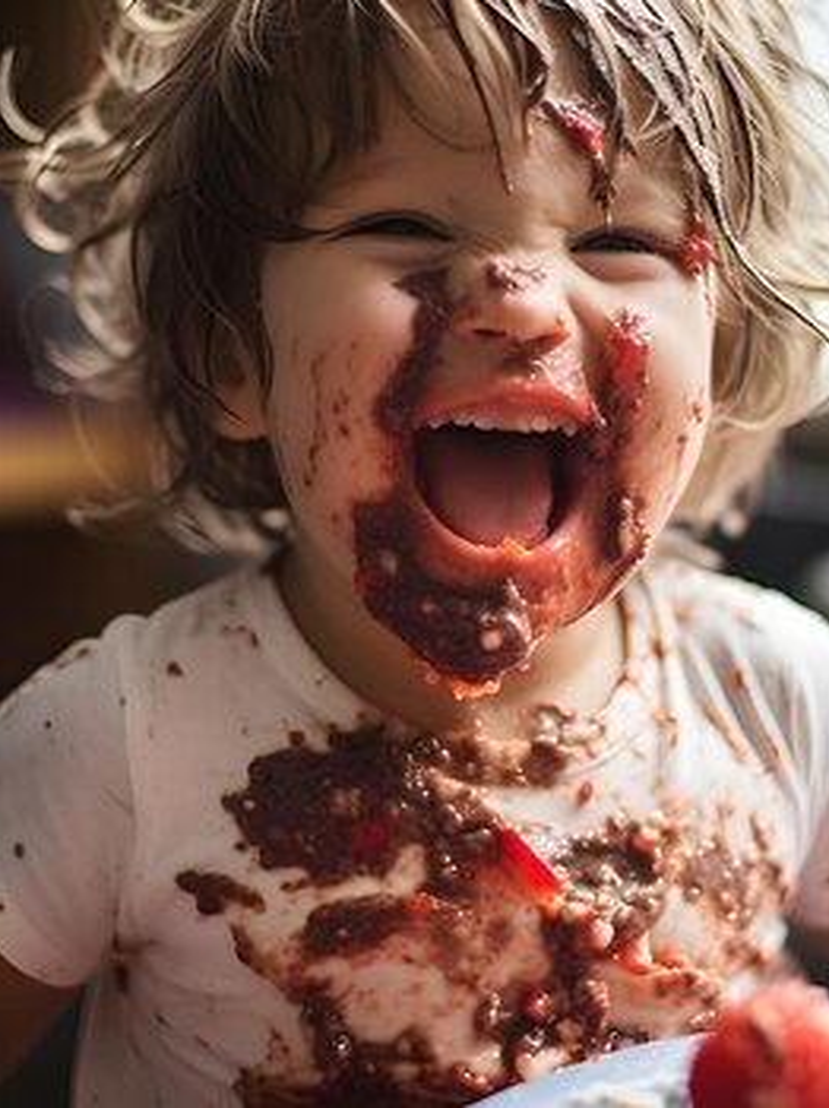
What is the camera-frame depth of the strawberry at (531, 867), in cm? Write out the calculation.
Edge pixels: (498, 833), (559, 899)
Actual size parallel to the image plane ≈ 2.3 cm
Size in the image = √((559 − 498)² + (899 − 833)²) = 90 px
Focal length ≈ 2280 px
Depth = focal length × actual size ÷ size in the image = 2280 × 2.3 ÷ 90 = 58.3 cm
